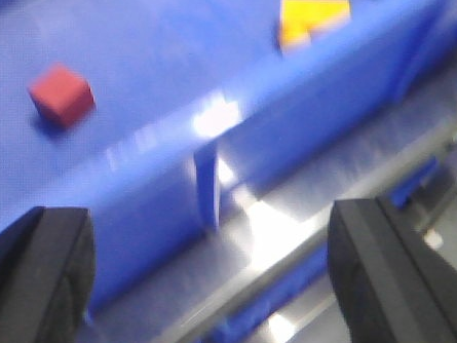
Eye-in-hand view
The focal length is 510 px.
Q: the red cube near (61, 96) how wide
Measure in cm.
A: about 4.7 centimetres
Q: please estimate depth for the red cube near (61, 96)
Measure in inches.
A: about 16.0 inches
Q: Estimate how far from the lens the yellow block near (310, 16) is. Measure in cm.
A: about 45.9 centimetres
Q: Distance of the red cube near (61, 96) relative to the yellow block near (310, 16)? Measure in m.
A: about 0.229 metres
